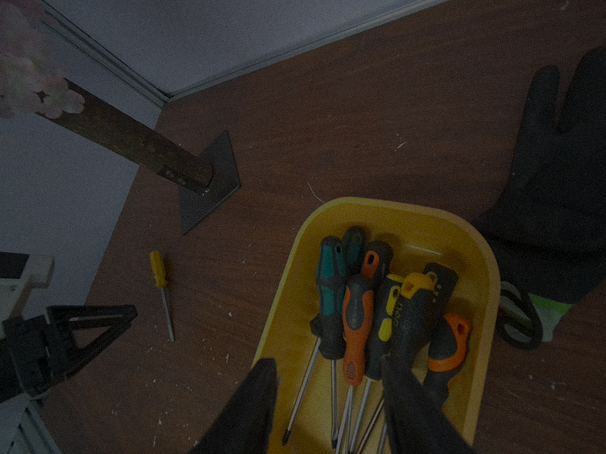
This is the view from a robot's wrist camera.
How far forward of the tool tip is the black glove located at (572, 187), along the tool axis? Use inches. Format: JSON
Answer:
{"result_in": 5.1}
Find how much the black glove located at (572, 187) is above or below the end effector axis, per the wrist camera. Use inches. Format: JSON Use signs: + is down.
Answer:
{"down_in": -1.0}
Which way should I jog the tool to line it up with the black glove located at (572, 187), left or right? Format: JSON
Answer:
{"result": "right"}
